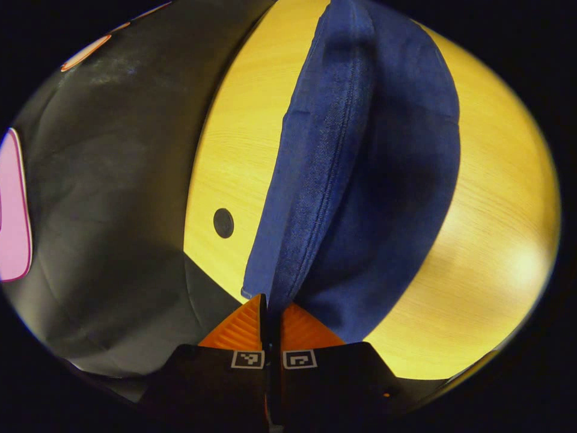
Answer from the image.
1. How far is point (x=115, y=168) located from point (x=242, y=151) in inches?
8.0 inches
2. Which sits in front relative to the camera, point (x=242, y=151) or point (x=237, y=295)?
Point (x=242, y=151)
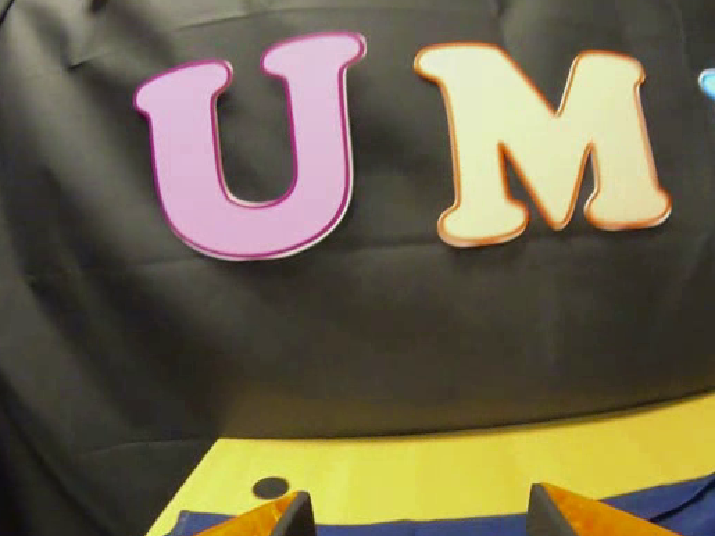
3. How far is point (x=143, y=261) located from point (x=711, y=78) in inches?
28.1 inches
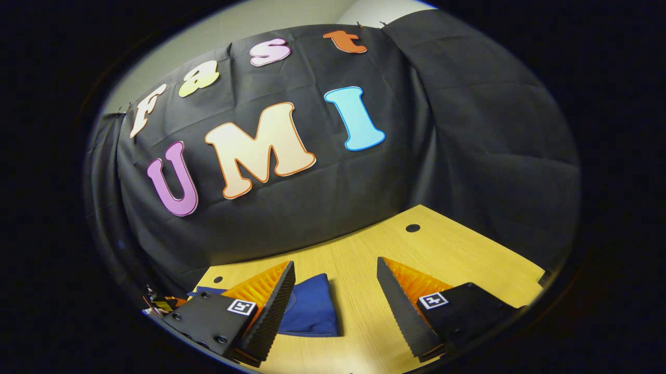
4. How far is point (x=453, y=167) located from point (x=300, y=178) in inches?
30.3 inches
